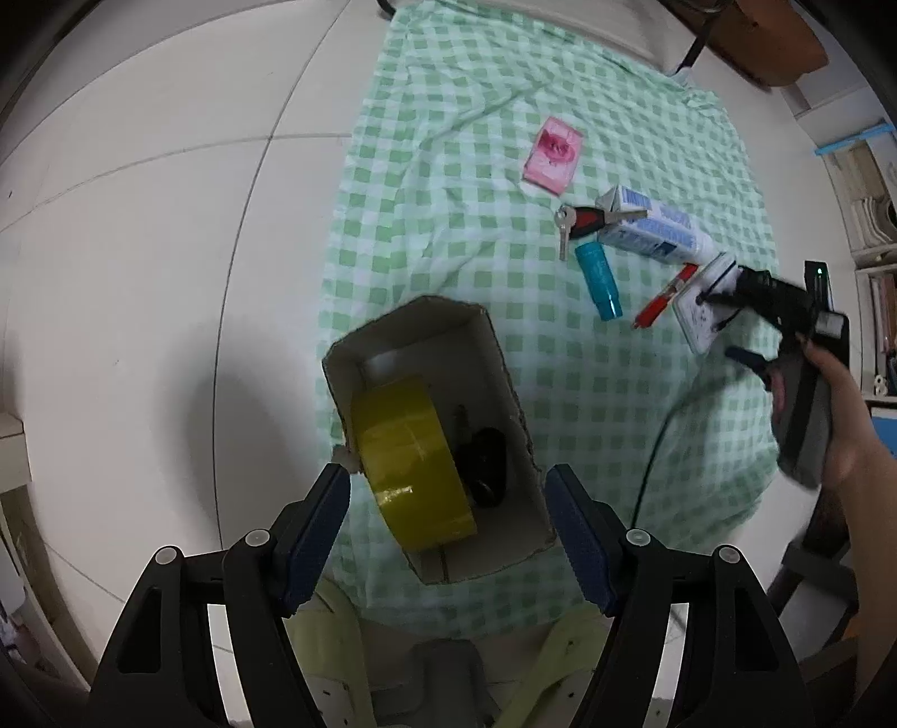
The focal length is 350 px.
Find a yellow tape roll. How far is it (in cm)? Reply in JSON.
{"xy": [412, 461], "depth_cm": 16.5}
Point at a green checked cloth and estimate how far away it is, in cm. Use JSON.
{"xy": [448, 140], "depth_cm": 25.9}
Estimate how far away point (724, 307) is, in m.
0.284
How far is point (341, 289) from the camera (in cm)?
26.0
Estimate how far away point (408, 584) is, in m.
0.255
